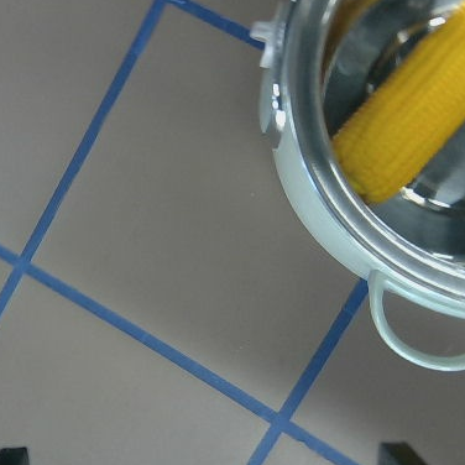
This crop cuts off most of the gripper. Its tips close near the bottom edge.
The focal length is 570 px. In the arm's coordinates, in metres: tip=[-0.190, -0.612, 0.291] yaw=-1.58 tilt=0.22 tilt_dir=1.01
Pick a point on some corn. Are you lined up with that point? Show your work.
Corn: pixel (432, 93)
Going straight down, the gripper lands at: (240, 330)
Gap right in the picture ≈ 0.113 m
Gap up in the picture ≈ 0.146 m
Picture right, in the arm's axes = (cos(yaw), sin(yaw)) = (cos(-1.58), sin(-1.58)) = (-0.009, -1.000)
Picture up, in the arm's axes = (-sin(yaw), cos(yaw)) = (1.000, -0.009)
Move = gap right · picture right + gap up · picture up = 0.113 · (-0.009, -1.000) + 0.146 · (1.000, -0.009) = (0.145, -0.114) m
New position = tip + move = (-0.190, -0.612) + (0.145, -0.114) = (-0.045, -0.726) m
Distance to move = √(0.145² + (-0.114)²) = 0.184 m
Lined up (within 0.02 m)? 0.184 ≥ 0.02, so no
